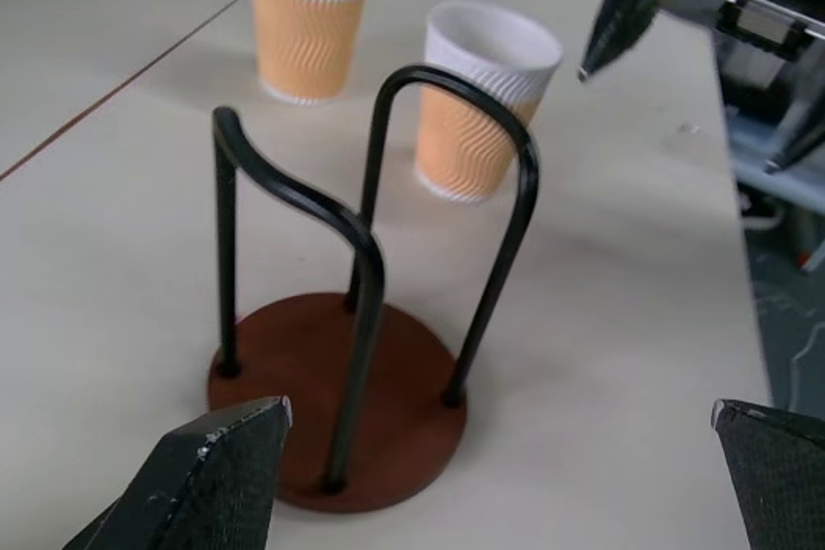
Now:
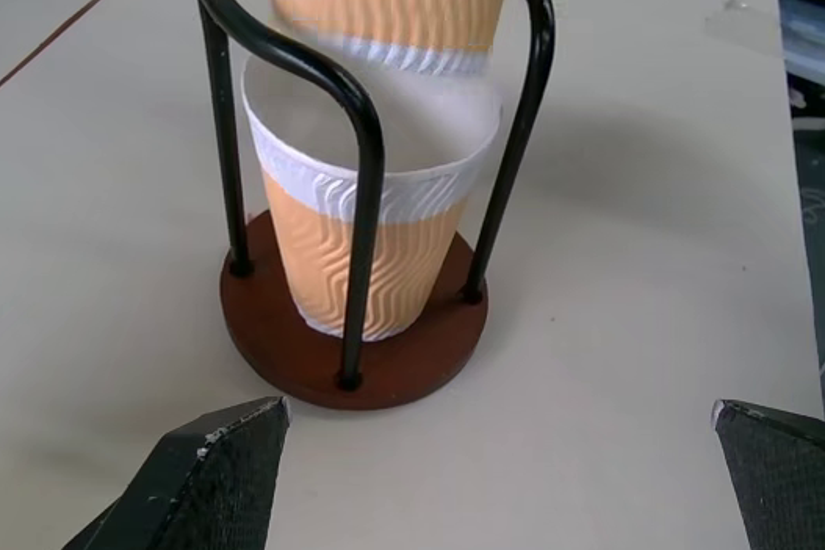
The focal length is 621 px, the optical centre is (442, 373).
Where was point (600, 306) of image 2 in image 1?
[574, 409]
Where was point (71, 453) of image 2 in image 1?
out of view
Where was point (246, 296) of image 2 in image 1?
[232, 398]
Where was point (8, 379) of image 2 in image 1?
out of view
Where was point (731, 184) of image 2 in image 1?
[691, 292]
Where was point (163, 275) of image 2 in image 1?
[149, 373]
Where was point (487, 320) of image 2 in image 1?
[467, 422]
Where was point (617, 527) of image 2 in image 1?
out of view
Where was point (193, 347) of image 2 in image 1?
hidden
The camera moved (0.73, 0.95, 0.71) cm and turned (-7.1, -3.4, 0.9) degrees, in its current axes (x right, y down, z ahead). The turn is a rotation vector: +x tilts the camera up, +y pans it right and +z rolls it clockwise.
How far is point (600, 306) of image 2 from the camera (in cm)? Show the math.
In image 1: (574, 409)
Lens distortion: small
With the camera's turn undone = (574, 409) rotated by (7.1, 3.4, -0.9) degrees = (613, 329)
Disparity in y = 329 - 306 = 23 px
Pixels from centre = 329 - 373 = -44 px
Depth = (focal length * move down - pixels from centre * move ahead) / disparity = (621 * 0.95 - (-44) * 0.71) / 23 = (589.95 - (-31.24)) / 23 = 621.19 / 23 = 27.0 cm
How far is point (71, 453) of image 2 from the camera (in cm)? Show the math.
In image 1: out of view, so can't triangulate
Depth: about 19.3 cm
